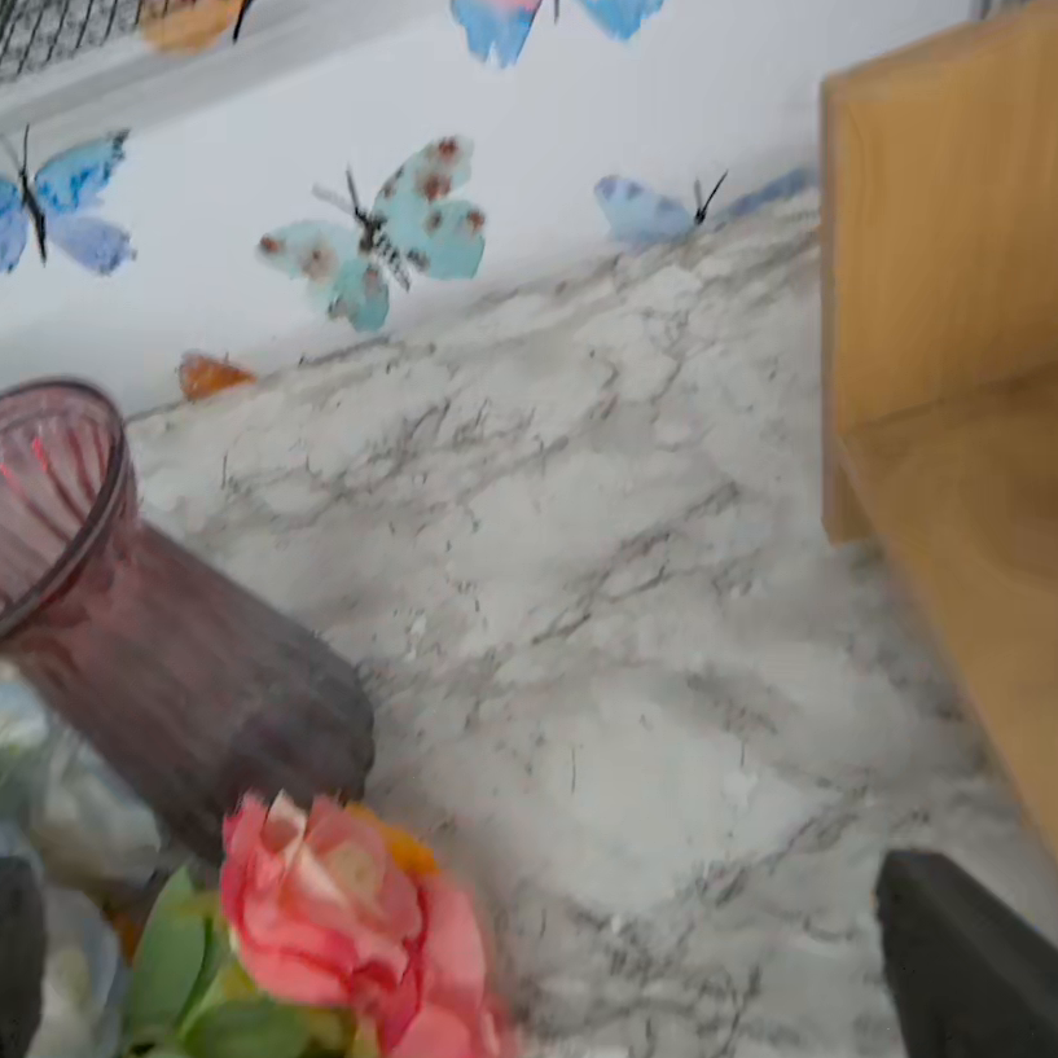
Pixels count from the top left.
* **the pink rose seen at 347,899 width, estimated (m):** 0.07
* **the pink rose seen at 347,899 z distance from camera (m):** 0.28
